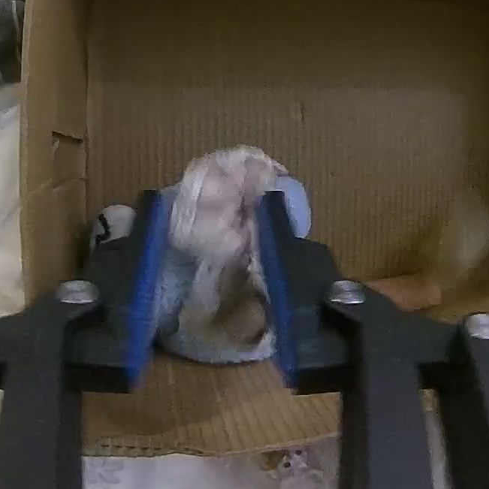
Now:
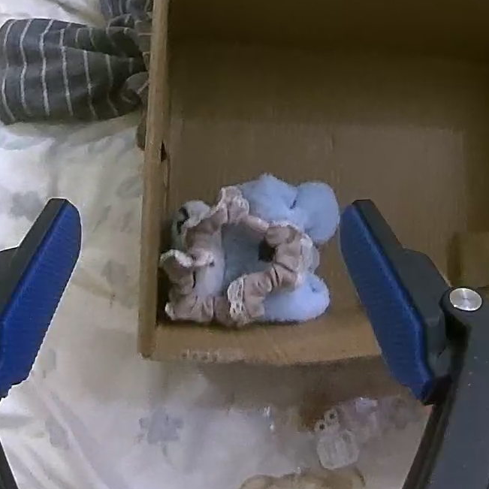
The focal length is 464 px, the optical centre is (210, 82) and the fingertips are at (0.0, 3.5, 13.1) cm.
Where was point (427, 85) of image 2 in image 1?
[421, 36]
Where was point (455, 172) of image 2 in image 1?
[451, 146]
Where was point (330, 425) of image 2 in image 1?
[296, 463]
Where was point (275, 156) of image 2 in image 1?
[226, 131]
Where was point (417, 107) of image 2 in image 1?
[408, 64]
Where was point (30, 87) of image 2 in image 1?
out of view
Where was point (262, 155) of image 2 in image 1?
[209, 130]
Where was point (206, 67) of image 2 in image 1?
[135, 15]
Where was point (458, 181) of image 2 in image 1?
[454, 157]
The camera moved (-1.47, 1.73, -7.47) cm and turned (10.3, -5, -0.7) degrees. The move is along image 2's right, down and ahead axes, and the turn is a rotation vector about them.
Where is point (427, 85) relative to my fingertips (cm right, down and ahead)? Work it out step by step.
In image 1: (421, 36)
Lens distortion: too large to triangulate
Estimated depth: about 31.1 cm
Right of the camera: about 15.8 cm
Down from the camera: about 0.2 cm
Offset = (right, down, depth) - fingertips = (15.8, 0.2, 31.1) - (0.0, 3.5, 13.1) = (15.8, -3.3, 18.0) cm
Is that point where the fingertips would close? no
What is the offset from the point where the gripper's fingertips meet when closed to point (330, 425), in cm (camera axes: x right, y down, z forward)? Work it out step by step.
In image 1: (296, 463)
Lens distortion: too large to triangulate
Estimated depth: about 19.9 cm
Right of the camera: about 6.6 cm
Down from the camera: about 19.0 cm
Offset = (right, down, depth) - fingertips = (6.6, 19.0, 19.9) - (0.0, 3.5, 13.1) = (6.6, 15.5, 6.8) cm
Is that point where the fingertips would close? no
